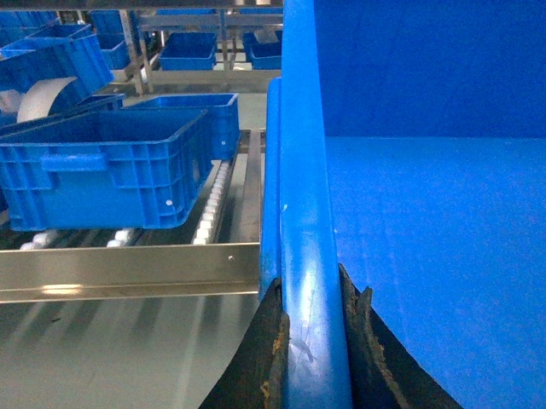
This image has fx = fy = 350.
distance from camera to the spot at (270, 377)? Answer in centimetres.
Answer: About 6.4 cm.
Need depth of the spot at (340, 338) from the camera. Answer in centimetres.
Answer: That's 8.0 cm.
What distance separates the spot at (310, 99) from the camera? Answer in centimetres.
Answer: Depth: 12.4 cm.
depth of the spot at (438, 280)
Answer in centimetres.
Answer: 25.1 cm or so.
What distance separates the spot at (160, 193) from the camera? Answer in centimetres.
Answer: About 60.6 cm from the camera.
